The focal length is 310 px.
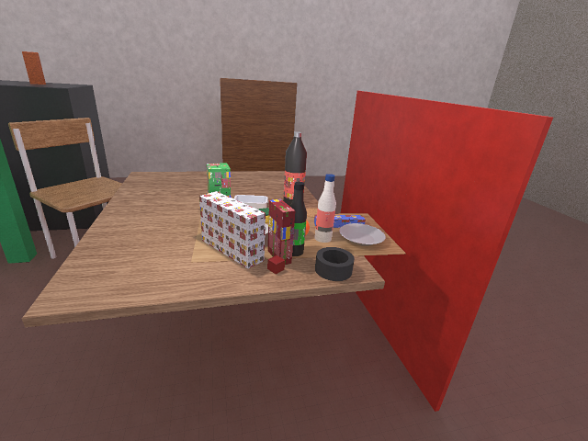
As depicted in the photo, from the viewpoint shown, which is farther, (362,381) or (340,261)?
(362,381)

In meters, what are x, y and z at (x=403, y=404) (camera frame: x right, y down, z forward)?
(0.444, 0.745, 1.273)

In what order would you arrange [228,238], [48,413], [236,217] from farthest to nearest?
1. [48,413]
2. [228,238]
3. [236,217]

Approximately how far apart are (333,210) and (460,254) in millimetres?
468

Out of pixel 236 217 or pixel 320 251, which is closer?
pixel 236 217

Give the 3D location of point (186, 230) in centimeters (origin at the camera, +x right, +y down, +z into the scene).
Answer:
(-37.6, 3.4, 110.7)

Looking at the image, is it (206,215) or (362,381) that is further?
(362,381)

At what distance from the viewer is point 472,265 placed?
1036 mm

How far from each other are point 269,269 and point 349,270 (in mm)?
228

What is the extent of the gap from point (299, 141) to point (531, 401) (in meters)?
1.458

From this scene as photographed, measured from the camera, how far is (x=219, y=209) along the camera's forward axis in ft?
3.027

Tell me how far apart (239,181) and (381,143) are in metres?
0.743

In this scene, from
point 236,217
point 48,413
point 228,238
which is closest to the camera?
point 236,217

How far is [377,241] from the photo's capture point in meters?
1.099

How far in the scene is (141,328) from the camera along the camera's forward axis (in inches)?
61.14

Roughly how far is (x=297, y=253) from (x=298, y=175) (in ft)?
1.380

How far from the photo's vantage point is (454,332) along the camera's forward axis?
113.0 centimetres

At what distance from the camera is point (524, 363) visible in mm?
1506

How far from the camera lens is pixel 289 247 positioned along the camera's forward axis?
0.923 m

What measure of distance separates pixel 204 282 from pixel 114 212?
1.979 feet

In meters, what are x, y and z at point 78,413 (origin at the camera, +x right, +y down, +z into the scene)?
(-0.793, 0.711, 1.158)

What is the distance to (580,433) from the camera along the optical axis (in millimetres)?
1212

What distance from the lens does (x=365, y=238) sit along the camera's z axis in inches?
44.29
